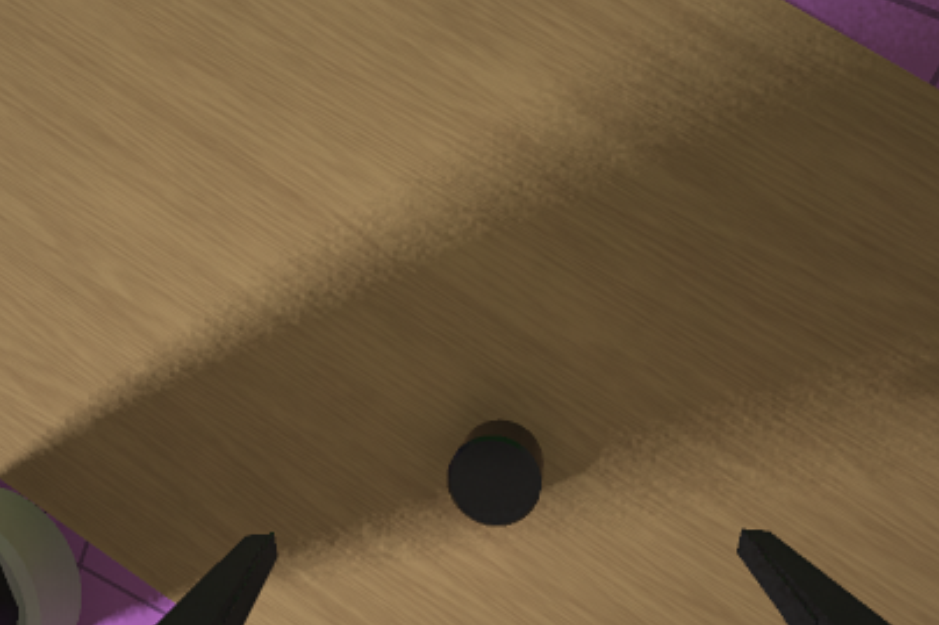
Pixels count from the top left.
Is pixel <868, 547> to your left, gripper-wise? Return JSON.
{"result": false}
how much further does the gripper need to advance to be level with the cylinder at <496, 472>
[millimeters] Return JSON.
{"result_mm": 47}
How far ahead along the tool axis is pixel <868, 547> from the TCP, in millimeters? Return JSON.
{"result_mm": 42}
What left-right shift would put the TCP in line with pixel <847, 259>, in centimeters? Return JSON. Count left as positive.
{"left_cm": -11.3}
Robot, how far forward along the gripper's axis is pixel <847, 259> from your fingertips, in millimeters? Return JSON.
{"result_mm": 65}
